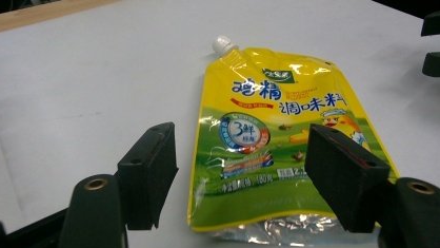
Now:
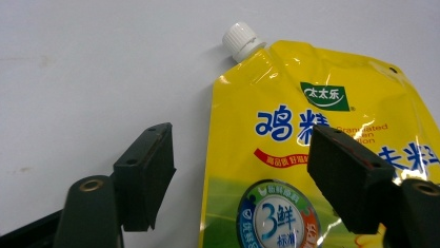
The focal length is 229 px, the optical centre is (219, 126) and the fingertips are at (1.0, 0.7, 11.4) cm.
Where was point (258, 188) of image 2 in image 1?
[232, 114]
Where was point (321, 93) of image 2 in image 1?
[276, 74]
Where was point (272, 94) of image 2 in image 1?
[242, 73]
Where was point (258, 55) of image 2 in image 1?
[233, 53]
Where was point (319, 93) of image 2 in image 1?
[275, 74]
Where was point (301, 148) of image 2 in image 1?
[261, 100]
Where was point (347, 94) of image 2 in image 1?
[293, 74]
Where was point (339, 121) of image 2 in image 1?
[287, 88]
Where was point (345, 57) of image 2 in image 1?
[294, 56]
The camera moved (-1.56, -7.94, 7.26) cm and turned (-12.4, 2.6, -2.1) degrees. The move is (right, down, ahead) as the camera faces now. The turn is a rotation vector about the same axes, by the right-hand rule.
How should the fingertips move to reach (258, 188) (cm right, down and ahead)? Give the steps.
Match in image 1: (232, 114)
Lens distortion: small
Corrected for the turn = (232, 114) rotated by (12.4, -2.6, 2.1) degrees = (223, 63)
Parallax in y = 63 - 188 = -125 px
Pixels from centre = 63 - 126 = -63 px
Depth = (focal length * move down - pixels from centre * move ahead) / parallax = (229 * (-7.94) - (-63) * 7.26) / (-125) = (-1818.26 - (-457.38)) / (-125) = -1360.88 / (-125) = 10.9 cm
Right of the camera = (x - centre x) * depth / focal length = (258 - 219) * 10.9 / 229 = 1.9 cm
Down from the camera = (y - centre y) * depth / focal length = (188 - 126) * 10.9 / 229 = 3.0 cm
From the fingertips = (right, down, depth) - fingertips = (1.9, 3.0, 10.9) - (1.0, 0.7, 11.4) = (0.9, 2.3, -0.5) cm
Between the fingers? no
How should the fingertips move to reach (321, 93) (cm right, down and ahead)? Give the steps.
Match in image 1: (276, 74)
Lens distortion: small
Corrected for the turn = (276, 74) rotated by (12.4, -2.6, 2.1) degrees = (272, 21)
Parallax in y = 21 - 93 = -72 px
Pixels from centre = 21 - 126 = -105 px
Depth = (focal length * move down - pixels from centre * move ahead) / parallax = (229 * (-7.94) - (-105) * 7.26) / (-72) = (-1818.26 - (-762.3)) / (-72) = -1055.96 / (-72) = 14.7 cm
Right of the camera = (x - centre x) * depth / focal length = (321 - 219) * 14.7 / 229 = 6.5 cm
Down from the camera = (y - centre y) * depth / focal length = (93 - 126) * 14.7 / 229 = -2.1 cm
From the fingertips = (right, down, depth) - fingertips = (6.5, -2.1, 14.7) - (1.0, 0.7, 11.4) = (5.5, -2.8, 3.3) cm
Between the fingers? no
